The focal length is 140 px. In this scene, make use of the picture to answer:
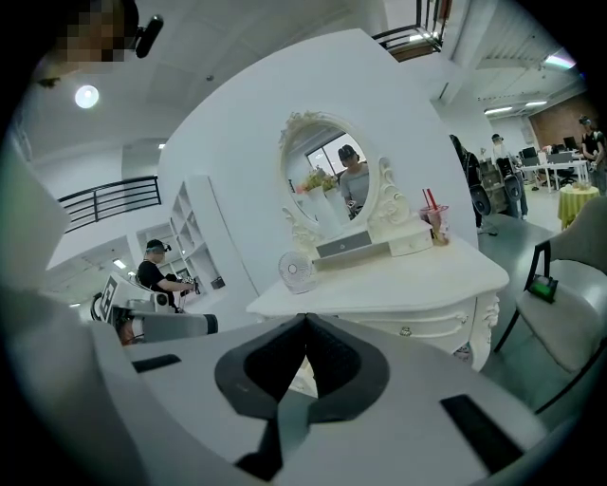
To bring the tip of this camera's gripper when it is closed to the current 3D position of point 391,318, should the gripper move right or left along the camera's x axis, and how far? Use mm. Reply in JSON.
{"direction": "right", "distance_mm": 237}

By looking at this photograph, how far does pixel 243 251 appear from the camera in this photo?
1.259 meters

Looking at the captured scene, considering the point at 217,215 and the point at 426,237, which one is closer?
the point at 426,237

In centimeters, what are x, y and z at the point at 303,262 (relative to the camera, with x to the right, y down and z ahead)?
(-0.5, 7.4, 58.2)

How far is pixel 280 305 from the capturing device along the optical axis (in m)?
0.587

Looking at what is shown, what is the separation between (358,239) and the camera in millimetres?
556

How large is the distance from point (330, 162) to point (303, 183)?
248mm

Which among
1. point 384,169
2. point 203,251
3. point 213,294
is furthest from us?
point 203,251

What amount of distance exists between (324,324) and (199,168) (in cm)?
188.2

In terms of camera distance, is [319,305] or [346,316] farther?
[319,305]

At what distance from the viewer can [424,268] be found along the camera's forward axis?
1.244 feet

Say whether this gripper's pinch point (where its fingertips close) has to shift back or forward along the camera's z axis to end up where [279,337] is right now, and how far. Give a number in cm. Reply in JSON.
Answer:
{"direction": "back", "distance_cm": 3.0}

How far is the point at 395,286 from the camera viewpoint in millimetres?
379

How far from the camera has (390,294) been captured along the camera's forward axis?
0.355 m

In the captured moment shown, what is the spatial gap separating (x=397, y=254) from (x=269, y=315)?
1.945 ft

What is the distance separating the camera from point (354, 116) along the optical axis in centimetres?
52.2

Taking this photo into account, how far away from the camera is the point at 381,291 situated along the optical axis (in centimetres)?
38.5

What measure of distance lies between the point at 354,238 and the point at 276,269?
735 mm

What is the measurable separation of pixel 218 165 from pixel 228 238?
2.269 ft

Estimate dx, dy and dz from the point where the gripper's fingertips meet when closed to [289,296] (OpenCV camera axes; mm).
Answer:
(-63, 185, 521)

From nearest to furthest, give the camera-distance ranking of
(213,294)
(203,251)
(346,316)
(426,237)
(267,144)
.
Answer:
1. (346,316)
2. (426,237)
3. (267,144)
4. (213,294)
5. (203,251)

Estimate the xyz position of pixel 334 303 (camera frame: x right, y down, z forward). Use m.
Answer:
(0.095, 0.192, 0.443)

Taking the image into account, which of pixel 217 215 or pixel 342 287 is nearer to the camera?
pixel 342 287

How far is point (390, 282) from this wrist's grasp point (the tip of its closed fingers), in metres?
0.415

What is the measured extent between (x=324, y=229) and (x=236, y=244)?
38.21 inches

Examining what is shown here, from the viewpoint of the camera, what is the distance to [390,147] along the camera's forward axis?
508 mm

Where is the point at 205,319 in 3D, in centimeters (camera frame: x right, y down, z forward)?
(-9.9, 7.4, 11.5)
